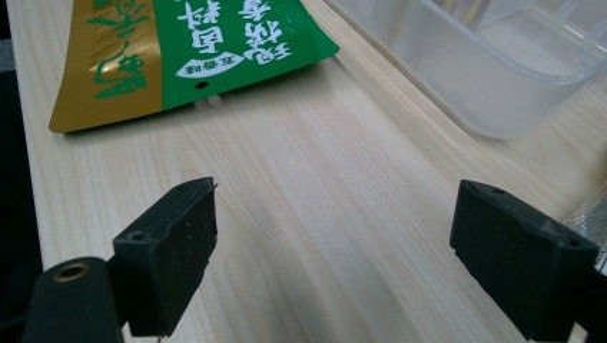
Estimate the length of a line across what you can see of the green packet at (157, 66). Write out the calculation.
Real span ≈ 14.9 cm
Opposite edges: (66, 66), (302, 66)
Apparent span = 302 - 66 = 236 px
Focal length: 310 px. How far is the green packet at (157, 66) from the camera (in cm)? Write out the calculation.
Distance = focal length · real span / apparent span = 310 · 14.9 / 236 = 19.6 cm
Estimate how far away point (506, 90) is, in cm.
13.7
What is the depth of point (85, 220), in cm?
14.5
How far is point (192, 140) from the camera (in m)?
0.170
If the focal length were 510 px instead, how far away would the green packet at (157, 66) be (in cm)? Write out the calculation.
Distance = focal length · real span / apparent span = 510 · 14.9 / 236 = 32.2 cm
